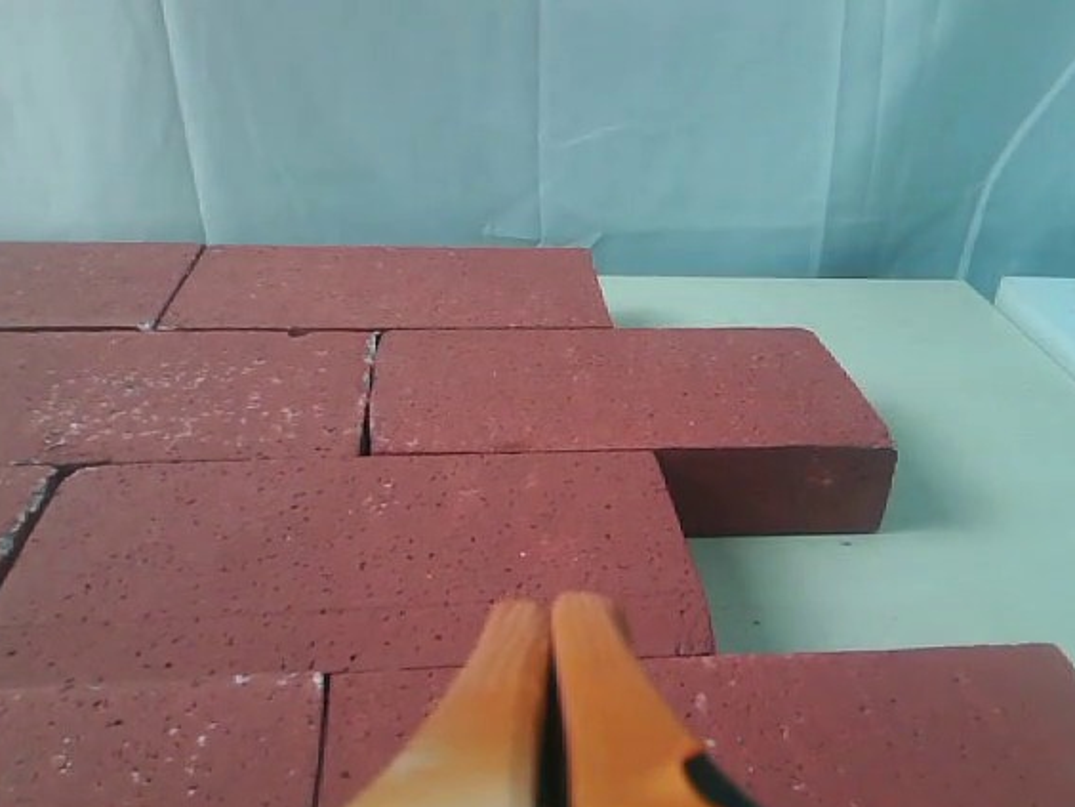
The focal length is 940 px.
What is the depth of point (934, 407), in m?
0.554
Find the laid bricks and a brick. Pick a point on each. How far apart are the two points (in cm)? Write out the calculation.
Laid bricks: pixel (336, 544), depth ≈ 34.4 cm
Brick: pixel (620, 392), depth ≈ 44.9 cm
Gap in the image plane ≈ 12.5 cm
Depth gap = 44.9 − 34.4 = 10.5 cm
Total distance = √(gap in the image plane² + depth gap²) = √(12.5² + 10.5²) = 16.3 cm
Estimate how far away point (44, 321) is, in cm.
48.0
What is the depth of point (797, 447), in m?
0.418
